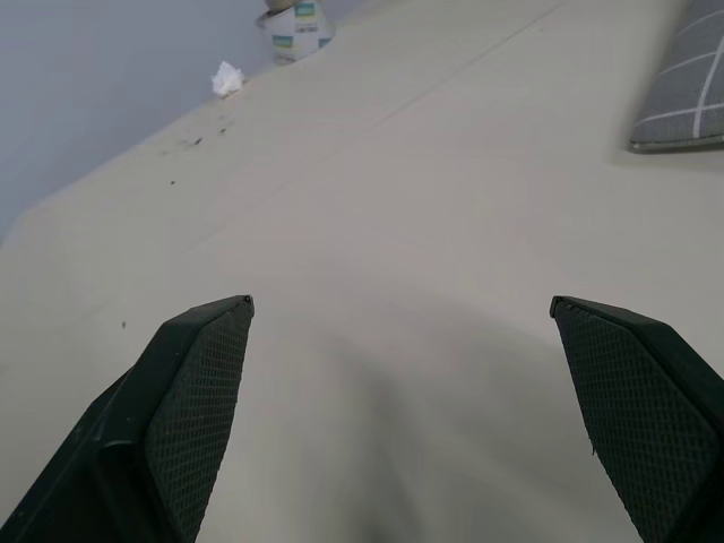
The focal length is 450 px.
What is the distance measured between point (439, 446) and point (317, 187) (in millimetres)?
199

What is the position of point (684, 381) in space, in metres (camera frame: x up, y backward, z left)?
(-0.015, -0.063, -0.046)

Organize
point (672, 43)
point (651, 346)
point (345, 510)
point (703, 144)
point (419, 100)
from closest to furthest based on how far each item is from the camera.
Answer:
point (651, 346), point (345, 510), point (703, 144), point (672, 43), point (419, 100)

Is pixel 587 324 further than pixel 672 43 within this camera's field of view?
No

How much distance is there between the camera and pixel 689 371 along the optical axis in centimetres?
6.4

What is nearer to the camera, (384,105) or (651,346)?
(651,346)

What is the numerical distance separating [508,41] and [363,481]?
359 mm

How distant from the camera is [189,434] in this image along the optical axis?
0.220ft

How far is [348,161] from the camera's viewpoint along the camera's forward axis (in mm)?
300

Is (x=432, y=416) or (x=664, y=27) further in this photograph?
(x=664, y=27)

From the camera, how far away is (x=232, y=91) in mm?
584

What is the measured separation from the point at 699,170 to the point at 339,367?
0.162m

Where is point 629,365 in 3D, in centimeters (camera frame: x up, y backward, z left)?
(-1.5, -7.3, -4.4)

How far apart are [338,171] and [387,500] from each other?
8.46 inches

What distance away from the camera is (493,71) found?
32.5 centimetres

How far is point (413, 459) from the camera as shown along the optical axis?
0.131 meters

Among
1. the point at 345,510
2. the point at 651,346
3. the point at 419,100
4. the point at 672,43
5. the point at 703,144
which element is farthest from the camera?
the point at 419,100

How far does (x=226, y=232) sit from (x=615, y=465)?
0.855ft

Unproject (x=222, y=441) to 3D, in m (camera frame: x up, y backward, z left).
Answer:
(-0.030, -0.080, 0.025)

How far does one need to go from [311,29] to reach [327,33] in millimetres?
23

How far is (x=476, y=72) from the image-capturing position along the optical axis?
33.4cm

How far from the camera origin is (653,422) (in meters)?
0.066

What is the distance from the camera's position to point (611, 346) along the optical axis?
78 millimetres
